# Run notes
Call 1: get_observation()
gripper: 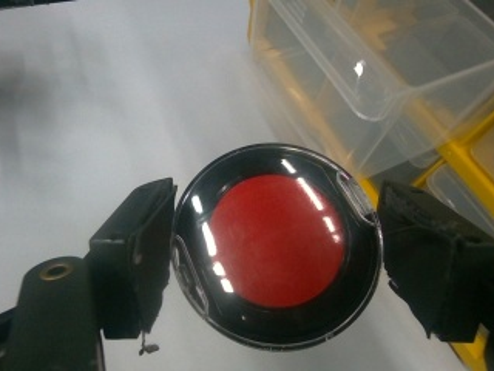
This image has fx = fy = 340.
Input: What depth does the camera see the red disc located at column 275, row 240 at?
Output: around 8.2 centimeters
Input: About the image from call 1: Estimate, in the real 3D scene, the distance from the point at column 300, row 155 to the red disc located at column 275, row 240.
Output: around 2.5 centimeters
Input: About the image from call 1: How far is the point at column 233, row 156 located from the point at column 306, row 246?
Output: around 3.0 centimeters
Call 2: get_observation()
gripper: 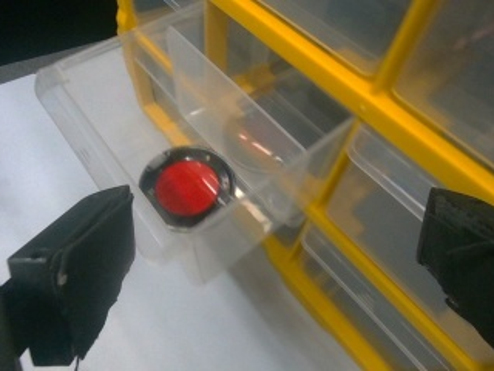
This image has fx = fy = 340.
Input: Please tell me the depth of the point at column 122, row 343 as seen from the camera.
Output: around 27.3 centimeters
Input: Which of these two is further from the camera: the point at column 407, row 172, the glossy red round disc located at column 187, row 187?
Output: the glossy red round disc located at column 187, row 187
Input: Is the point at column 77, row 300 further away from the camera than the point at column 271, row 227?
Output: no
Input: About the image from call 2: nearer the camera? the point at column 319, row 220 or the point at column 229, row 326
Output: the point at column 319, row 220
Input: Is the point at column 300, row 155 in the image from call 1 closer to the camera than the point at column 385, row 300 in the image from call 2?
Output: yes
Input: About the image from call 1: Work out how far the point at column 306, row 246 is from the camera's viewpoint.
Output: around 8.1 centimeters
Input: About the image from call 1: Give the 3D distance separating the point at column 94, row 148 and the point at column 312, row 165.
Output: around 28.1 centimeters
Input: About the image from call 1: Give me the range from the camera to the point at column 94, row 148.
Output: around 31.7 centimeters
